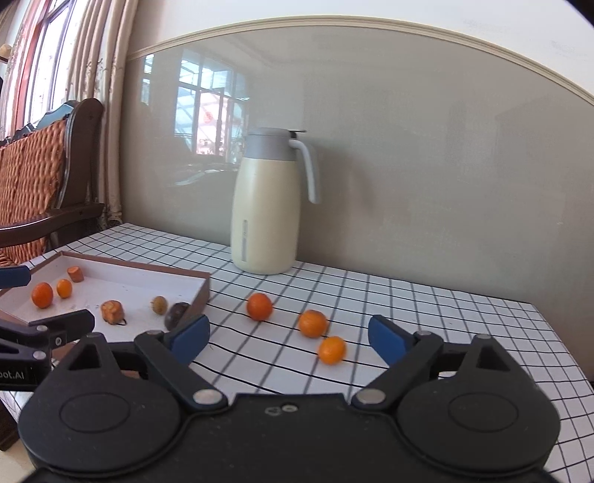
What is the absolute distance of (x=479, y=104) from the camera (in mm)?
423

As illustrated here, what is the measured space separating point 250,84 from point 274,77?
0.06 metres

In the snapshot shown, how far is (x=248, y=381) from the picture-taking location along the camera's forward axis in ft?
0.93

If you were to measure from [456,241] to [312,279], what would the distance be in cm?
33.0

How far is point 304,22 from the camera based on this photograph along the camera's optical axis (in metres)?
0.47

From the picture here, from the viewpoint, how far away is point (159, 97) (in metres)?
0.65

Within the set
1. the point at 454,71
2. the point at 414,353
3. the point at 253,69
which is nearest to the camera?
the point at 414,353

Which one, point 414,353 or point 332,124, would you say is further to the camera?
point 332,124

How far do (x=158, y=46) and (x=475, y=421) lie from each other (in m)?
0.97

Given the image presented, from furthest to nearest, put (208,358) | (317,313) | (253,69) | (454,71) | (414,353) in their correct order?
(253,69) → (454,71) → (317,313) → (208,358) → (414,353)

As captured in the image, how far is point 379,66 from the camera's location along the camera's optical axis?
18.48 inches

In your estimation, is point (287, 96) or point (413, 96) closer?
point (413, 96)

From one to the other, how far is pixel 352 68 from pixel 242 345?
0.57 meters

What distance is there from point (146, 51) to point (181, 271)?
0.73 meters

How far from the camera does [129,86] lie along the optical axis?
0.67m

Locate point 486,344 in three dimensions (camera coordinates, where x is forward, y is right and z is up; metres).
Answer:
(0.074, 0.068, -0.032)

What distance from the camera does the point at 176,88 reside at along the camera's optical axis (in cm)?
62.4

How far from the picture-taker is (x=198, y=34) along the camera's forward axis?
0.55 m

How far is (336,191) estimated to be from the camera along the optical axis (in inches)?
22.98

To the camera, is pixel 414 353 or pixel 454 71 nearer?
pixel 414 353

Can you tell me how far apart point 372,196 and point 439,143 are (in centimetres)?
18.8

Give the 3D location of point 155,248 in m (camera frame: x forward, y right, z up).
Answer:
(0.608, -0.320, 0.012)

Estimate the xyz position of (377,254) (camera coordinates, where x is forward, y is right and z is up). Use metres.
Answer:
(0.594, 0.192, -0.003)
